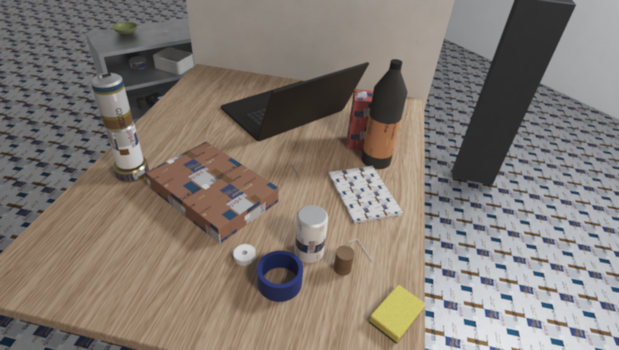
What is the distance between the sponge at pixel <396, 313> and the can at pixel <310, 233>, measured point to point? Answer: about 22.9 centimetres
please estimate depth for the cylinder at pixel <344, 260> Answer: about 85.4 centimetres
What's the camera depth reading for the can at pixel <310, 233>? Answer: about 84.1 centimetres
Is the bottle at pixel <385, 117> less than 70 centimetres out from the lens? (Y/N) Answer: N
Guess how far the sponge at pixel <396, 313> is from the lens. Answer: about 79.5 centimetres
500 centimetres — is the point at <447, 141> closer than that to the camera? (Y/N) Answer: Y
